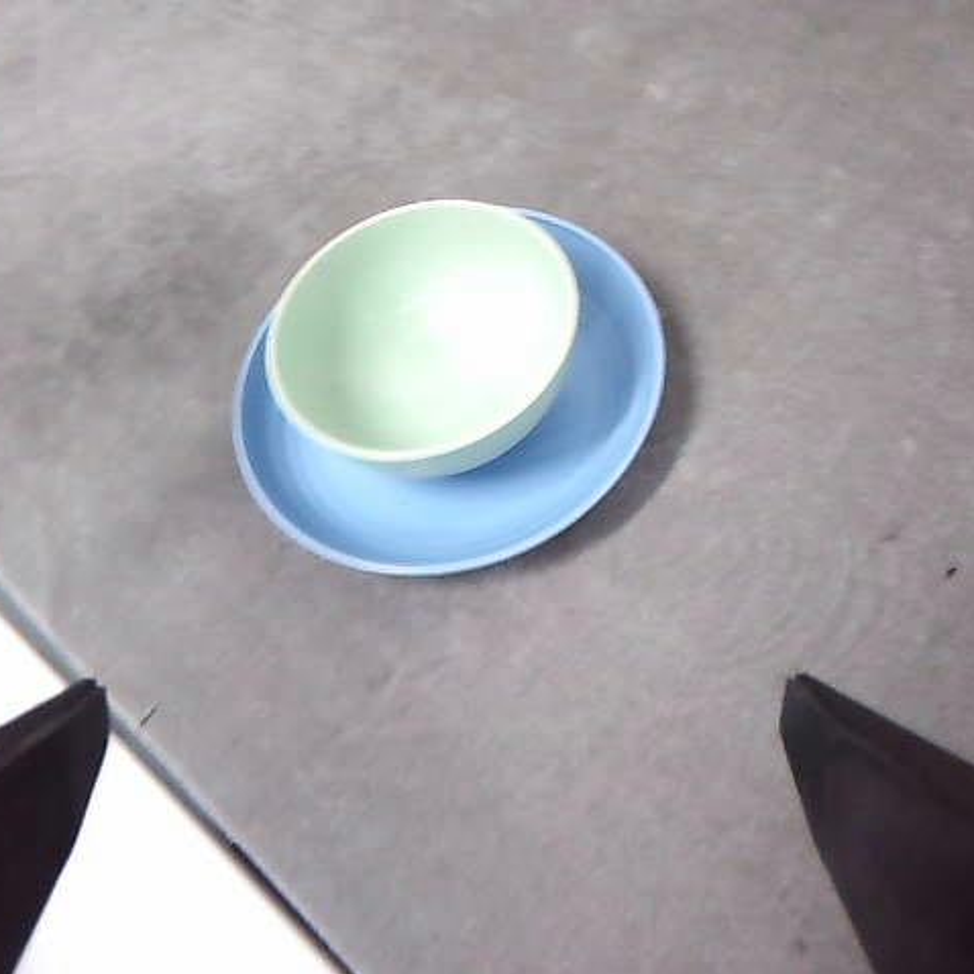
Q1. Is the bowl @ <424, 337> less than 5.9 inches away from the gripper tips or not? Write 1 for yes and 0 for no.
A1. 0

